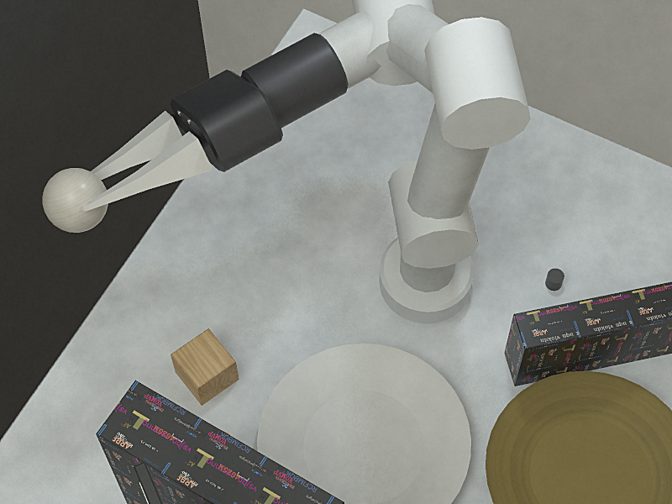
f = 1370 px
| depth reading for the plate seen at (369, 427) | 4.4 ft. |
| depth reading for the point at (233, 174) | 4.9 ft. |
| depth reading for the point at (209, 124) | 3.8 ft. |
